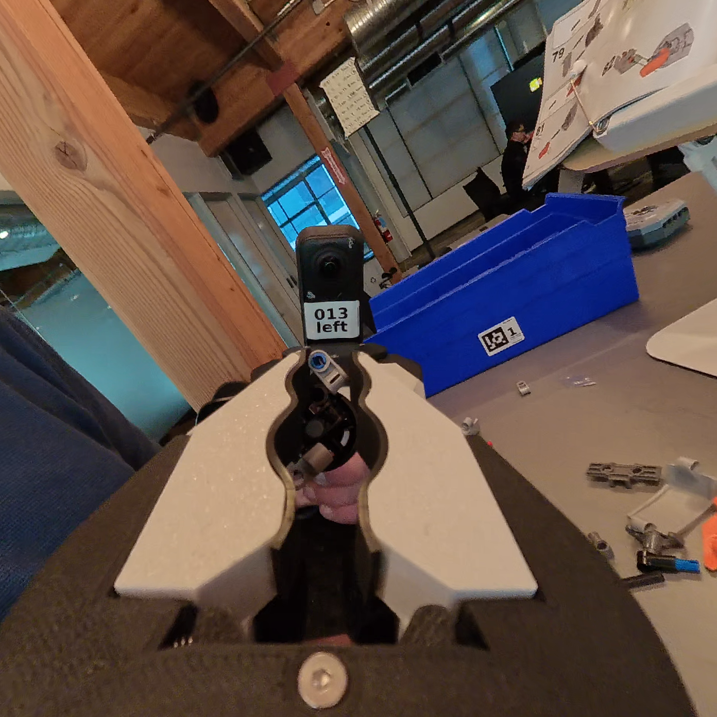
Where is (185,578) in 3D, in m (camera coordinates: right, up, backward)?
(-0.027, -0.034, -0.059)

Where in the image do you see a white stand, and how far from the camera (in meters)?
[710,100], 0.239 meters

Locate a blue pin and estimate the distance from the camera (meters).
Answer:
[318, 360], 0.138 meters

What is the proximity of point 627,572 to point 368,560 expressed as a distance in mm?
211

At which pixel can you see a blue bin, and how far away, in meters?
[529,285], 0.437 meters

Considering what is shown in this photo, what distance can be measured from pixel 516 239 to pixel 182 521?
62.4 centimetres

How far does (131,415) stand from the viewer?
318.0cm

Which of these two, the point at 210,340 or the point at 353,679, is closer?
the point at 353,679

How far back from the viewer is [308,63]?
456.9 cm

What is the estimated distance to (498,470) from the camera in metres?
0.086

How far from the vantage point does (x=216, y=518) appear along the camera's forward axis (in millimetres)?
70

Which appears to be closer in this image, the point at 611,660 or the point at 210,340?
the point at 611,660

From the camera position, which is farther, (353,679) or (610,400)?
(610,400)

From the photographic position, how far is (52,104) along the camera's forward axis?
611 mm

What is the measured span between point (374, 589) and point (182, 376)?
29.96 inches

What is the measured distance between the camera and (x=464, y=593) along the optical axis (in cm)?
6.1

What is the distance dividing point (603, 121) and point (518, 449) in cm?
23.2

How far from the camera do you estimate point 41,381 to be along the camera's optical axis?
292 mm

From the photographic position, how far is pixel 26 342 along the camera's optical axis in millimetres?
314

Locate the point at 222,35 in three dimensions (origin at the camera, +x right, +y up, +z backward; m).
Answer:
(-1.305, 2.990, -4.092)
